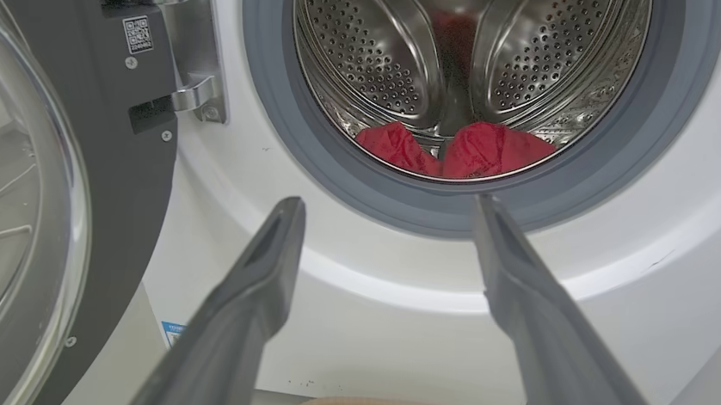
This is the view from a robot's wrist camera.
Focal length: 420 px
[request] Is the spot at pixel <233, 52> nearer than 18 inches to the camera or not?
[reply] yes
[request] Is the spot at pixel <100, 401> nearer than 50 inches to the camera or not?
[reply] yes
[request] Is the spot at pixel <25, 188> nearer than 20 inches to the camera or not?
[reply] yes
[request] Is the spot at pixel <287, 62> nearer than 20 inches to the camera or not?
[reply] yes
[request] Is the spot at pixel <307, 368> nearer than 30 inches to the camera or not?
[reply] yes
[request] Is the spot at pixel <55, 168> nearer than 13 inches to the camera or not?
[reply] yes
